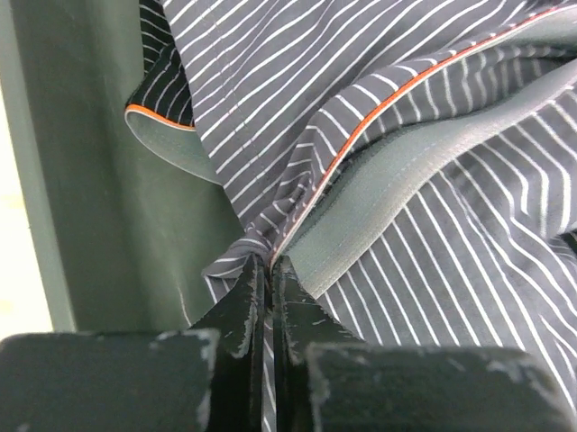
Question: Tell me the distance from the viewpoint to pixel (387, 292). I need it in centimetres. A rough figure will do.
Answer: It's roughly 14 cm from the lens.

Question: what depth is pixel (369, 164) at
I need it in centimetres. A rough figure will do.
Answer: Its depth is about 13 cm.

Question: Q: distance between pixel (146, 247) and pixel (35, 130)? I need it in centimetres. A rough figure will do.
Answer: Close to 7 cm.

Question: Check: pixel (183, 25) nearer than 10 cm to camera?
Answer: No.

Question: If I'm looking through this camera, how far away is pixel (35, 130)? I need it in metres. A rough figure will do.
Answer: Close to 0.12 m.

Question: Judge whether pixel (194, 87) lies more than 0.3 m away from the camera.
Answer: No.

